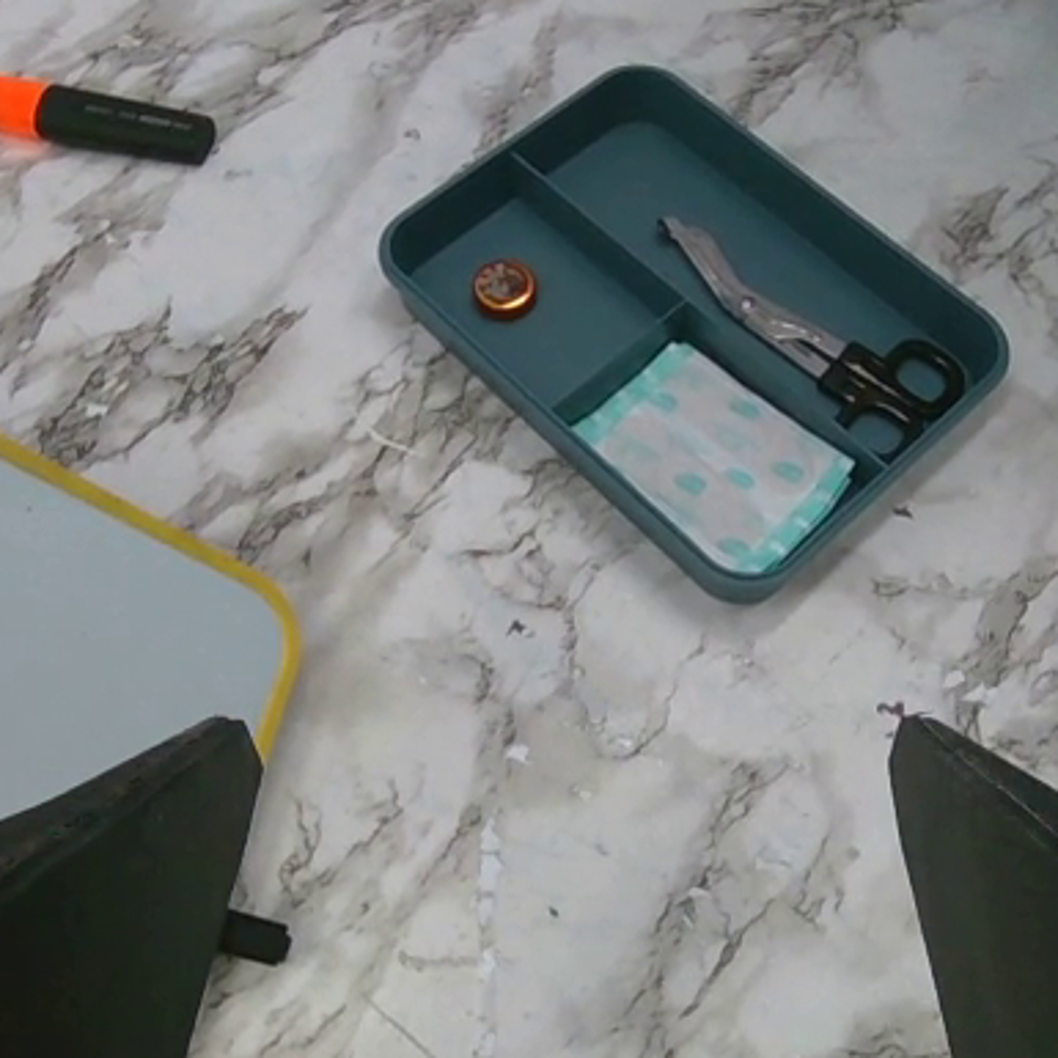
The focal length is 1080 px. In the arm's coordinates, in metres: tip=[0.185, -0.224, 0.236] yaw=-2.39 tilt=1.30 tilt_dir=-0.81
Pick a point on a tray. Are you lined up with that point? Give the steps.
Tray: at (633, 152)
Going straight down, the gripper lands at: (605, 948)
Error right in the picture ≈ 0.010 m
Error up in the picture ≈ 0.337 m
Picture right, in the arm's axes = (cos(yaw), sin(yaw)) = (cos(-2.39), sin(-2.39)) = (-0.731, -0.683)
Picture up, in the arm's axes = (-sin(yaw), cos(yaw)) = (0.683, -0.731)
Move = error right * picture right + error up * picture up = 0.010 * (-0.731, -0.683) + 0.337 * (0.683, -0.731) = (0.223, -0.253) m
Target = tip + move = (0.185, -0.224) + (0.223, -0.253) = (0.408, -0.477) m
Distance to move = sqrt(0.223^2 + (-0.253)^2) = 0.337 m
Lined up (within 0.02 m)? 0.337 >= 0.02, so no
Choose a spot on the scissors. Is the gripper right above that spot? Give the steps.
Scissors: at (853, 375)
Going straight down, the gripper lands at: (605, 948)
Error right in the picture ≈ 0.096 m
Error up in the picture ≈ 0.217 m
Picture right, in the arm's axes = (cos(yaw), sin(yaw)) = (cos(-2.39), sin(-2.39)) = (-0.731, -0.683)
Picture up, in the arm's axes = (-sin(yaw), cos(yaw)) = (0.683, -0.731)
Move = error right * picture right + error up * picture up = 0.096 * (-0.731, -0.683) + 0.217 * (0.683, -0.731) = (0.078, -0.224) m
Target = tip + move = (0.185, -0.224) + (0.078, -0.224) = (0.263, -0.448) m
Distance to move = sqrt(0.078^2 + (-0.224)^2) = 0.237 m
Lined up (within 0.02 m)? 0.237 >= 0.02, so no
